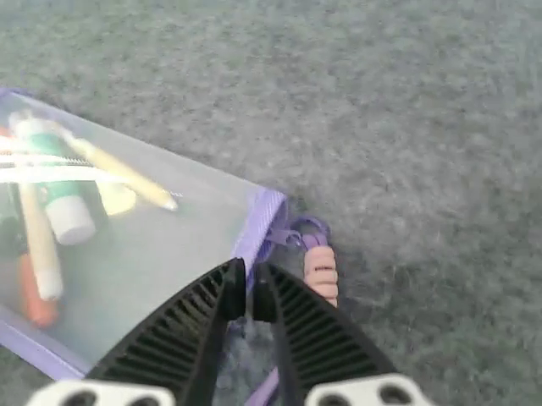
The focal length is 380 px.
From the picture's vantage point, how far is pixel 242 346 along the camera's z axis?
0.186 metres

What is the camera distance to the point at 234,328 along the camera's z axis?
0.624 feet

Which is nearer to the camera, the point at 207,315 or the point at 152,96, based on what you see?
the point at 207,315

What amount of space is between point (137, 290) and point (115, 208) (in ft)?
0.161

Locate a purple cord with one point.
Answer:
(306, 228)

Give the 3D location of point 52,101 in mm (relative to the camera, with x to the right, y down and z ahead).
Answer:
(-161, -73, 273)

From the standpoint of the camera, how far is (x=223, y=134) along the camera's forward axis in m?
0.245

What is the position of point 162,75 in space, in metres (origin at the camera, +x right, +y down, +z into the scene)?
(-0.084, -0.091, 0.274)

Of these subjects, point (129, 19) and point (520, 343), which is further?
point (129, 19)

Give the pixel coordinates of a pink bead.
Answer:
[321,273]

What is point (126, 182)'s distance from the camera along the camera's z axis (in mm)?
218

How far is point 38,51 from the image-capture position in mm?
299

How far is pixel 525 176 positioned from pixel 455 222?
0.050 metres

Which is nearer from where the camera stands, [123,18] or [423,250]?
[423,250]

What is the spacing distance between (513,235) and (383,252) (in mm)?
67

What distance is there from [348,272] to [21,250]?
0.174 m

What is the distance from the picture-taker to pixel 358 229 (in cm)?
20.6

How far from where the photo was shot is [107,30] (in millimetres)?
302

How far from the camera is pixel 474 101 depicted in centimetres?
23.7
